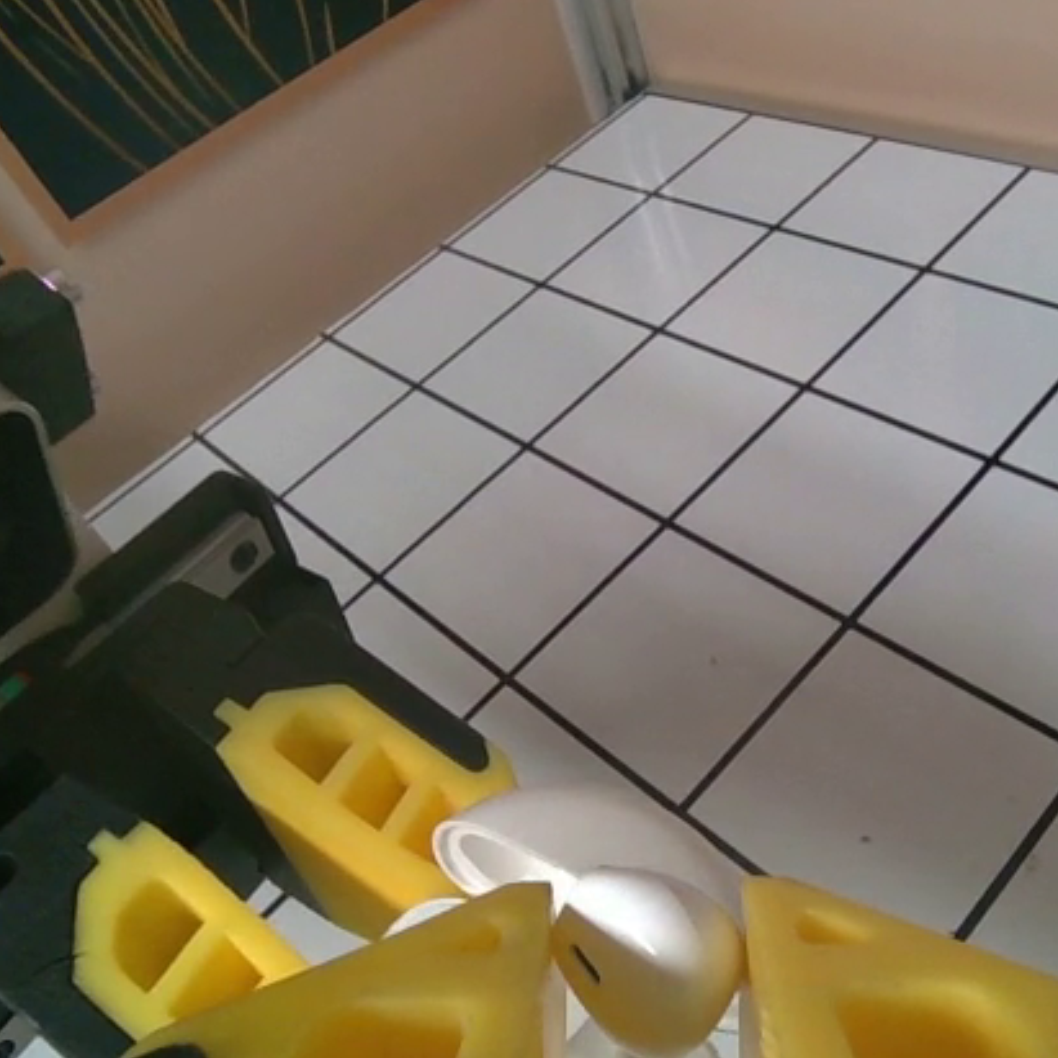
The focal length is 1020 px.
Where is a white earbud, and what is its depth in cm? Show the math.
Position in the image: (652, 953)
Edge pixels: (566, 897), (708, 1031)
Size in the image = sqrt((708 - 566)^2 + (1031 - 897)^2) = 195 px
Actual size: about 1.7 cm
Depth = focal length * actual size / size in the image = 1020 * 1.7 / 195 = 8.9 cm
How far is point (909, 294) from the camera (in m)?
0.512
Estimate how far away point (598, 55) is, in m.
0.771
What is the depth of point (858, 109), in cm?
66.5
